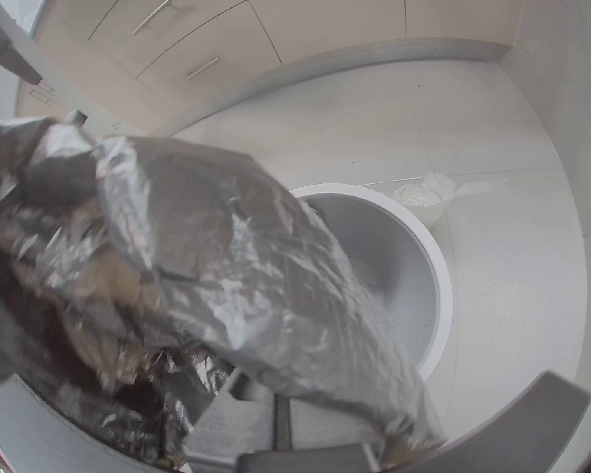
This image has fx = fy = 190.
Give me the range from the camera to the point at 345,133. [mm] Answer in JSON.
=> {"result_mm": 462}
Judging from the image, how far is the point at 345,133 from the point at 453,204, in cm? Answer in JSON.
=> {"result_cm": 31.2}
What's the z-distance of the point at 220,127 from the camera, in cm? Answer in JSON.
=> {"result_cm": 64.3}
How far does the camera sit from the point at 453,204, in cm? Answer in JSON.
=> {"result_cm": 34.7}
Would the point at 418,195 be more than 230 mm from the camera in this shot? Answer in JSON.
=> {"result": true}
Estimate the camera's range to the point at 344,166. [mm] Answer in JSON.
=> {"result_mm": 445}
